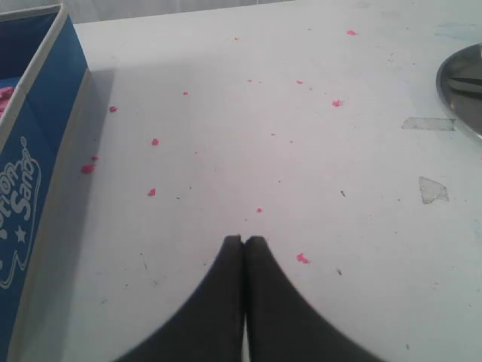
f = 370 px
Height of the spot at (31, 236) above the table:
17 millimeters
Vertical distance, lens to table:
231 millimeters
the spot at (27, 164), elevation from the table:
49 millimeters
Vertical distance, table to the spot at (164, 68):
0 millimeters
